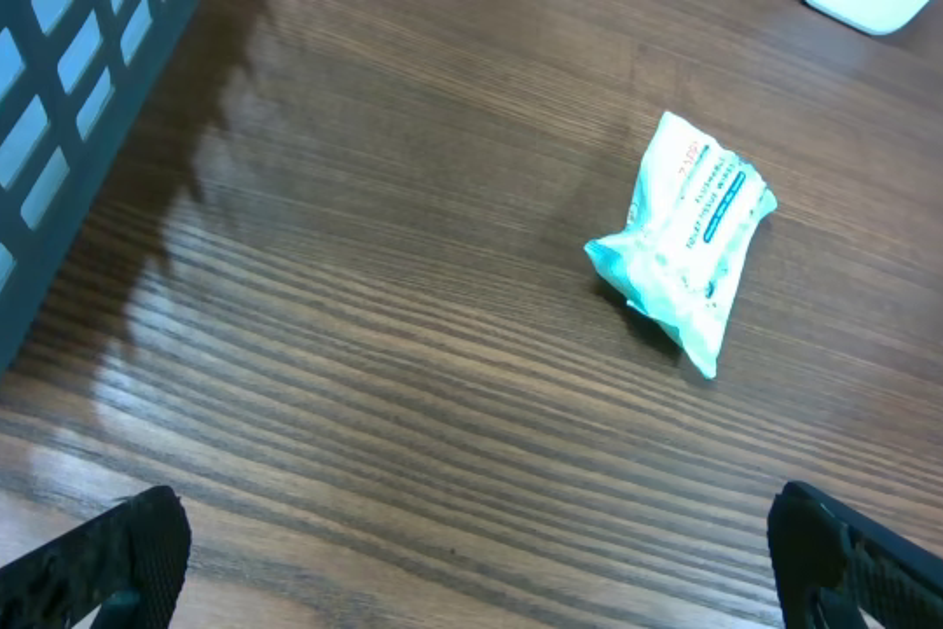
From the jaws, how far left or right is the basket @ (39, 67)?
Answer: Just about 11.9 centimeters to the left.
To have my jaws aim straight at the basket, which way in my camera view: up or down?
Answer: In the picture, up.
How far is the basket beyond where the jaws currently end, along the gripper axis?
Answer: 9.5 centimeters more.
